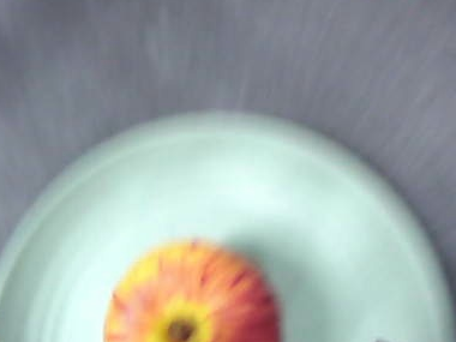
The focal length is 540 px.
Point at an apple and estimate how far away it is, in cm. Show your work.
Location: (192, 318)
Opposite edges: (105, 334), (279, 334)
Apparent span = 279 - 105 = 174 px
True span: about 6.1 cm
Distance from the camera = focal length * true span / apparent span = 540 * 6.1 / 174 = 18.9 cm
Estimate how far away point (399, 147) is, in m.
0.247
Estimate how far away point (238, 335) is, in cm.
18.0
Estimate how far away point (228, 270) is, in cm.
18.9
